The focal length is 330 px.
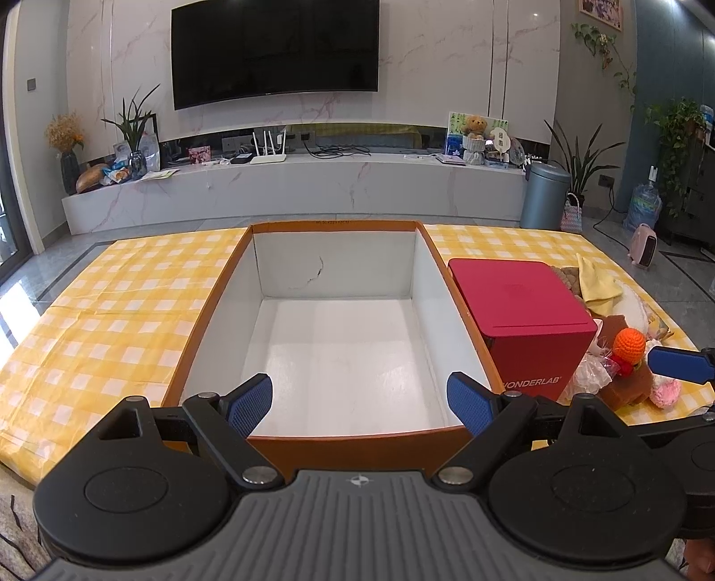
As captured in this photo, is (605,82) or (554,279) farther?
(605,82)

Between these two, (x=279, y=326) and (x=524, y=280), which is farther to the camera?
(x=279, y=326)

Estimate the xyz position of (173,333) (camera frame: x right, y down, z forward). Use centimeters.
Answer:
(-23.9, 4.6, 38.3)

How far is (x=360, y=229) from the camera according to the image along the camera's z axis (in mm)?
398

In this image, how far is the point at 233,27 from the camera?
1259 millimetres

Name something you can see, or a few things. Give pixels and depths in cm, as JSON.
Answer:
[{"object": "low marble shelf", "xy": [291, 183], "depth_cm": 166.6}, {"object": "wall television", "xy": [275, 48], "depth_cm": 135.9}, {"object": "yellow checked table", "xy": [111, 308], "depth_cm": 42.4}, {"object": "orange crochet ball", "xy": [629, 343], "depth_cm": 26.2}, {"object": "red WONDERLAB box", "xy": [523, 322], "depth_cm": 23.5}]

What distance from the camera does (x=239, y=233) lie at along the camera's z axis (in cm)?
62.6

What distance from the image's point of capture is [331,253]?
0.412 meters

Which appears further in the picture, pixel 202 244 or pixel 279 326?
pixel 202 244

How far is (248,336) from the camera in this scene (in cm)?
37.6

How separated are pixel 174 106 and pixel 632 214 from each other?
10.452 ft

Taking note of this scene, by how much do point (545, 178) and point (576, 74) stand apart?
914 millimetres

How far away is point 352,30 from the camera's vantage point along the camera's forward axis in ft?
4.312

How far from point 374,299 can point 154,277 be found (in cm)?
37.7

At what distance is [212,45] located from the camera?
1.303 meters

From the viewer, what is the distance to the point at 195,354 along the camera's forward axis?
0.224 m

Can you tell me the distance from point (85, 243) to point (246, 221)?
115.4cm

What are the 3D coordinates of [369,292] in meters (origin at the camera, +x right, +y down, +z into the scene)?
(0.015, -0.007, 0.446)
